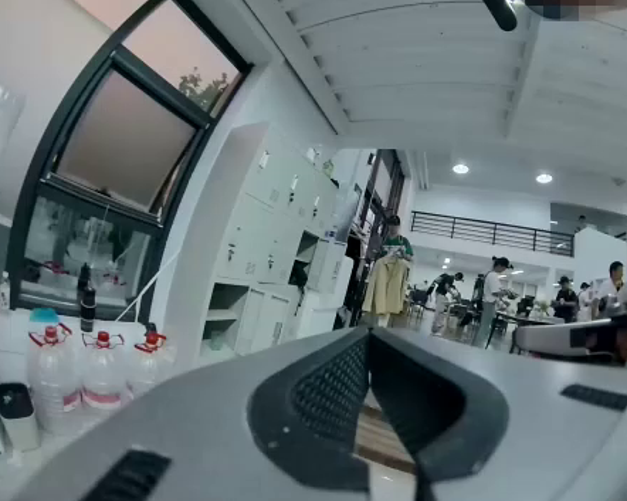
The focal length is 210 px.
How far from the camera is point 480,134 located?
58.98 inches

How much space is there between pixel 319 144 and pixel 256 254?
5.055 ft

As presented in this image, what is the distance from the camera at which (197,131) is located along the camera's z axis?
142.5 centimetres

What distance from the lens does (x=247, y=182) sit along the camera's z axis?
109.8cm

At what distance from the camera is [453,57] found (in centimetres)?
101.4

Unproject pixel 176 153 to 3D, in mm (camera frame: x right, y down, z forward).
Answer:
(-1025, -661, 1392)

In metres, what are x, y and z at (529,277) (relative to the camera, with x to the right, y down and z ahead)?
(4.959, 0.817, 3.465)

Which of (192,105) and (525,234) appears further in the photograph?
(525,234)

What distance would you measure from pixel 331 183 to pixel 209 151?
97.3 cm

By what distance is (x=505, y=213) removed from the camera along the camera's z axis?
3694 millimetres

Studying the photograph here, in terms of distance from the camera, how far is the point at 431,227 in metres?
4.444

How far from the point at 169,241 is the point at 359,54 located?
209.2 cm

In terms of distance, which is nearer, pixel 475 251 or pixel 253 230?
pixel 253 230

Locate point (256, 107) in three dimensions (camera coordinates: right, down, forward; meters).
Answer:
(-0.485, -1.075, 1.446)

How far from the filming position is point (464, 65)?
40.73 inches

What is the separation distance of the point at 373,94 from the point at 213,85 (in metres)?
1.500

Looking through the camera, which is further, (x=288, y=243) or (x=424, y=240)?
(x=424, y=240)

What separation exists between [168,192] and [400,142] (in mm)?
2189

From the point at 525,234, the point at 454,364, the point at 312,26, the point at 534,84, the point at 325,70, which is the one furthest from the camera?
the point at 525,234

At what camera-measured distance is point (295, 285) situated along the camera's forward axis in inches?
64.78

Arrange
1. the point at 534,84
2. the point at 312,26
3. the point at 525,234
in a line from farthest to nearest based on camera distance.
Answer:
the point at 525,234 → the point at 312,26 → the point at 534,84

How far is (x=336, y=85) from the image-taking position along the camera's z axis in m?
1.820

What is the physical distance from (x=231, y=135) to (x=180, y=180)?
0.490 meters
